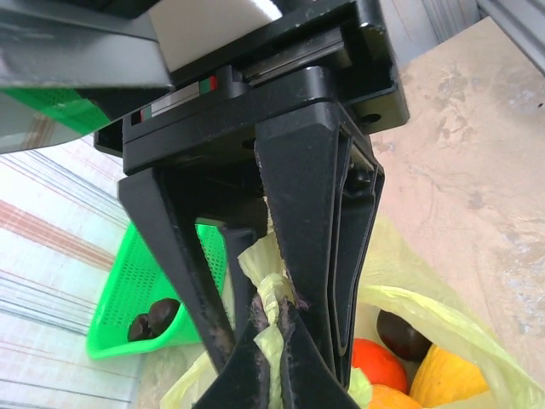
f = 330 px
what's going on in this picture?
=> a black gripper is holding a twisted bit of pale yellow plastic above a bag of colourful, fruit-like items, with a green basket holding dark round things off to the left.
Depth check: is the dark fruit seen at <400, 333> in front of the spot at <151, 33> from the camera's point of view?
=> No.
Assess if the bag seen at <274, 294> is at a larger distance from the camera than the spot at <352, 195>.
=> No.
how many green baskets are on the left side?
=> there's one green basket on the left.
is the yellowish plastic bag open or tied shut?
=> it's open
